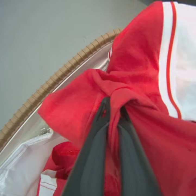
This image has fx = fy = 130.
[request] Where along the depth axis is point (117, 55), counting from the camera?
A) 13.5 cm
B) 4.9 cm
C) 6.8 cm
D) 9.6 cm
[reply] A
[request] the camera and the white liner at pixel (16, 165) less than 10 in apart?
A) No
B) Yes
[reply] B
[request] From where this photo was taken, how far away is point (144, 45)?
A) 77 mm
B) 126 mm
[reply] B
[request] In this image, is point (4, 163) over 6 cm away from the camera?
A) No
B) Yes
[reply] B
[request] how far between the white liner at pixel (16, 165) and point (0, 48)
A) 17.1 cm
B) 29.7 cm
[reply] B
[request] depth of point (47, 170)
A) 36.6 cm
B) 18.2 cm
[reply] B
